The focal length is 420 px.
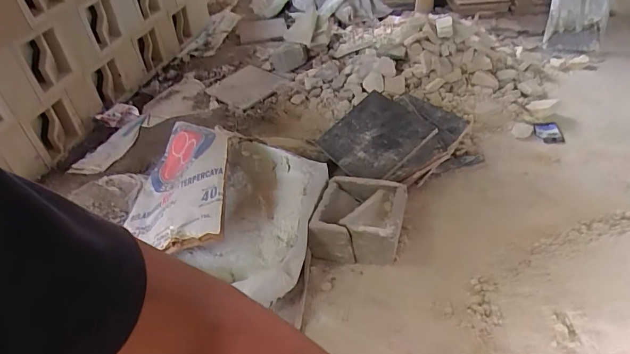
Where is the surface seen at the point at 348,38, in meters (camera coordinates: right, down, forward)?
(0.159, -0.655, 1.954)

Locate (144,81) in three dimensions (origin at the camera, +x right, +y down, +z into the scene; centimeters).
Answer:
(-63.2, -35.7, 154.3)

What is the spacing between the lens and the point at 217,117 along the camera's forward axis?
1415 millimetres

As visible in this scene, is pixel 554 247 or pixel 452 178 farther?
pixel 452 178

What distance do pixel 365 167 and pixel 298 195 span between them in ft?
0.721

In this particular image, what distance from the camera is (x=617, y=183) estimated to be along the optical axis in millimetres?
1101

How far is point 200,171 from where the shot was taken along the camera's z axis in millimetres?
936

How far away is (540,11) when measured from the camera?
7.040ft

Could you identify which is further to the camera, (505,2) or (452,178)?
(505,2)

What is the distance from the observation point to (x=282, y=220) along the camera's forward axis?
943mm

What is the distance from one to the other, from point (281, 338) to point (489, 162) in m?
1.081

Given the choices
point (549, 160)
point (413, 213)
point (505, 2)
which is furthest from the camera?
point (505, 2)

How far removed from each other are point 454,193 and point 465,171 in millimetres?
102

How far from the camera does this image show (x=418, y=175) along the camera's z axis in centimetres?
108.7

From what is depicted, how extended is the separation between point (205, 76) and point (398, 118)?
81.4cm

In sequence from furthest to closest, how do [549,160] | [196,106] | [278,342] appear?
[196,106]
[549,160]
[278,342]

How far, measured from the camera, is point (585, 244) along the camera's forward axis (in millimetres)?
922

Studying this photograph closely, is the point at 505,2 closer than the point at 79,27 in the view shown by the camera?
No

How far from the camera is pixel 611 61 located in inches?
64.94

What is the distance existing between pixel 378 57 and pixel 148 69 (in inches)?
33.92

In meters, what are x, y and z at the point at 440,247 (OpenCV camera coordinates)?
(0.294, 0.166, 0.969)

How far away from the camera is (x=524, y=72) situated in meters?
1.607

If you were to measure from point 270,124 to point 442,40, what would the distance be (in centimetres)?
76.2
